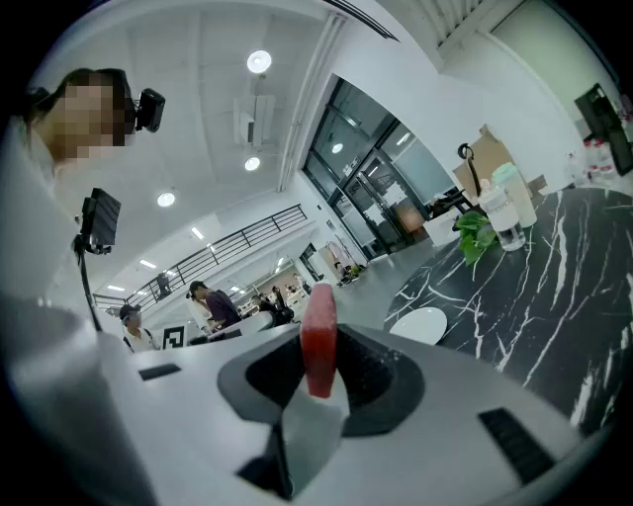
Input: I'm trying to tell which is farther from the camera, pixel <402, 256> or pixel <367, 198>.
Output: pixel <367, 198>
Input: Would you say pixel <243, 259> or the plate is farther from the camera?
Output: pixel <243, 259>
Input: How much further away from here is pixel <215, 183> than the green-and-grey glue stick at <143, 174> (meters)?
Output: I can't find the green-and-grey glue stick in this picture.
